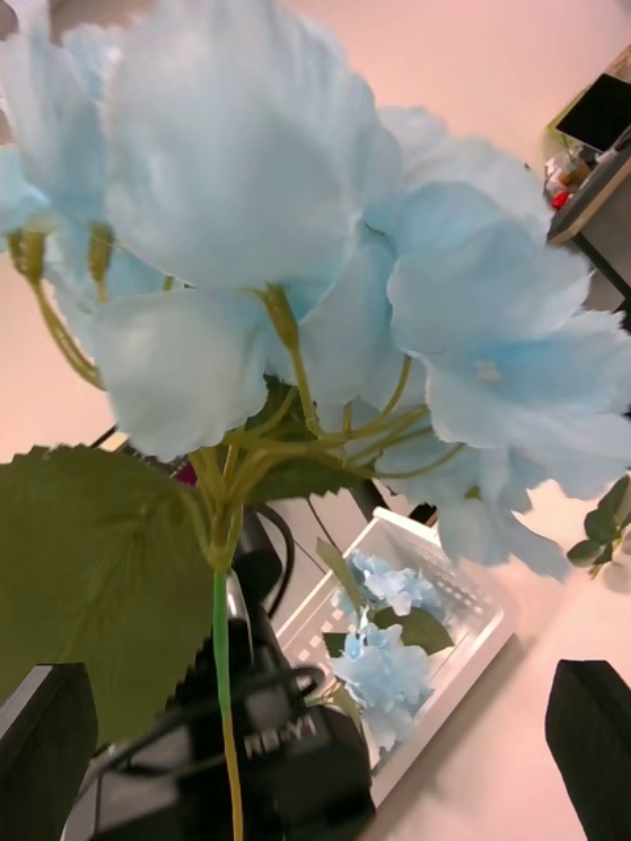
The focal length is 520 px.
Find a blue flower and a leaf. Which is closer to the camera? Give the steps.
Blue flower: pixel (387, 681), depth ~ 48.8 cm
Leaf: pixel (417, 626), depth ~ 61.1 cm
Compare the depths: 48.8 < 61.1
Closer: blue flower
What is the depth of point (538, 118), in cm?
232.6
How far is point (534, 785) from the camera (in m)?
0.407
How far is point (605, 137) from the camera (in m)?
2.024
